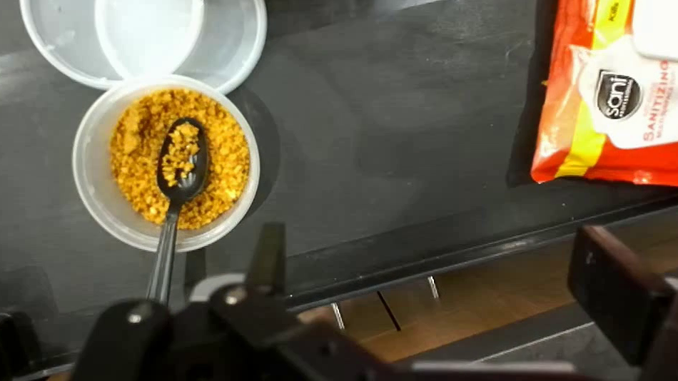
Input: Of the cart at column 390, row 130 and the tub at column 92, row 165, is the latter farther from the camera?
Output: no
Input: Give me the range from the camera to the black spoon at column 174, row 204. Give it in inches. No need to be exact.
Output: The black spoon at column 174, row 204 sits about 14 in away.
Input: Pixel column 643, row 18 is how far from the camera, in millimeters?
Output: Roughly 356 mm.
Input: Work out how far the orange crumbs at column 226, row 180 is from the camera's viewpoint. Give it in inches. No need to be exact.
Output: Maybe 14 in.
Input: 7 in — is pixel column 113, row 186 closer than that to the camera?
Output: no
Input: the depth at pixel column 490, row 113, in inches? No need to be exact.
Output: It's 16 in away.
